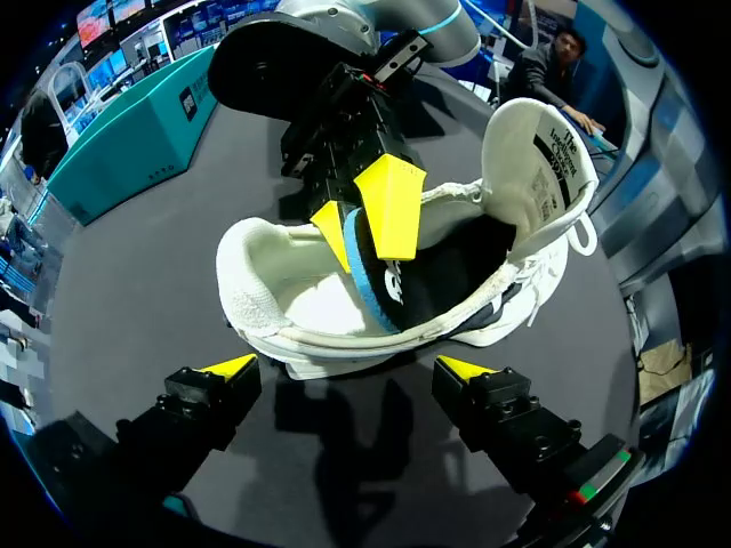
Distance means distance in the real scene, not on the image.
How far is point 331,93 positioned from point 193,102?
0.361 meters

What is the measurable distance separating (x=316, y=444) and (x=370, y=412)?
4.9 cm

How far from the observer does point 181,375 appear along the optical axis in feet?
0.200

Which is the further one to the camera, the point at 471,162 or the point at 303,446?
the point at 471,162

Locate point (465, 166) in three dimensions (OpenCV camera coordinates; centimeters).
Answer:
(14.4, -14.4, 27.9)

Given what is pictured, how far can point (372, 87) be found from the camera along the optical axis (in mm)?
98

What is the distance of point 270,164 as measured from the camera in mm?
265

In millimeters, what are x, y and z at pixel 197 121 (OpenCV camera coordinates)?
(-274, -258, 280)

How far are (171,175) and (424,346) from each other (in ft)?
1.288

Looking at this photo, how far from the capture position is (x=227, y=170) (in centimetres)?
26.2

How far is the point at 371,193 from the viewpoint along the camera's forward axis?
92 mm

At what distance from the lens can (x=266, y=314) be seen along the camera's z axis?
3.32 inches

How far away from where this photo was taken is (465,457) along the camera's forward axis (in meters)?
0.140

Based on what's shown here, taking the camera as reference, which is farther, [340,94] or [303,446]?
[303,446]

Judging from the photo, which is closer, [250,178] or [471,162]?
[250,178]

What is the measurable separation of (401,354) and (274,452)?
5.10 inches

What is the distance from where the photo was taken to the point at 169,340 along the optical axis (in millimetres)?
170

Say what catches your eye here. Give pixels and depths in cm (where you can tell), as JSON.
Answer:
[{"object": "shoe", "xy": [296, 307]}, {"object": "insole", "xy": [369, 285], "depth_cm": 9.8}]
